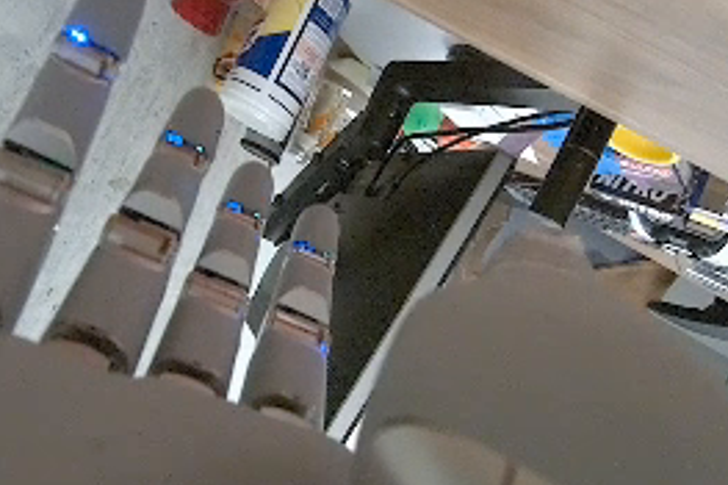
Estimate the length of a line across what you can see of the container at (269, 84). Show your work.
Actual size ≈ 9.6 cm
Edge pixels: (255, 32), (323, 64)
Size in pixels = √((323 − 255)² + (64 − 32)²) = 75 px
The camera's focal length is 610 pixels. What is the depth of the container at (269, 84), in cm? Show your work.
Depth = focal length × actual size ÷ size in pixels = 610 × 9.6 ÷ 75 = 78.1 cm
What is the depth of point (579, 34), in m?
0.404
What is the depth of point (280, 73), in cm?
79.3
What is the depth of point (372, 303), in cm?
72.4
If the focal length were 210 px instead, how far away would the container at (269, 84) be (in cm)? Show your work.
Depth = focal length × actual size ÷ size in pixels = 210 × 9.6 ÷ 75 = 26.9 cm
